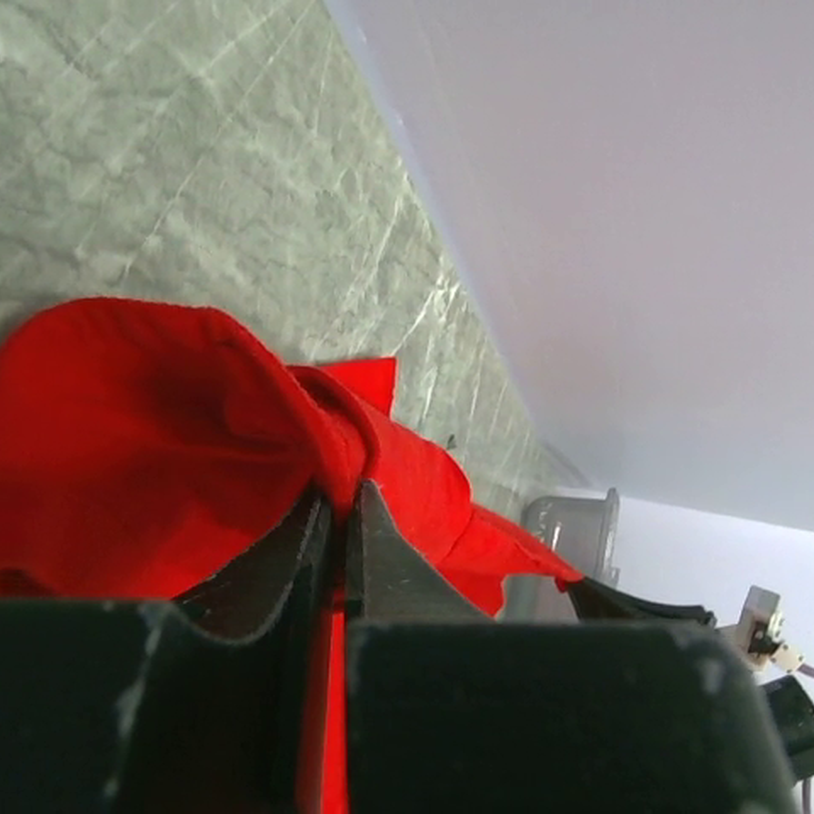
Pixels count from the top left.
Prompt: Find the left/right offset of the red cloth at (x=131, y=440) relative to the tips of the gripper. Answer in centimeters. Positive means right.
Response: -5.1

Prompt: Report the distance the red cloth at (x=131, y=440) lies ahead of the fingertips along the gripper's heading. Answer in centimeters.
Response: 1.2

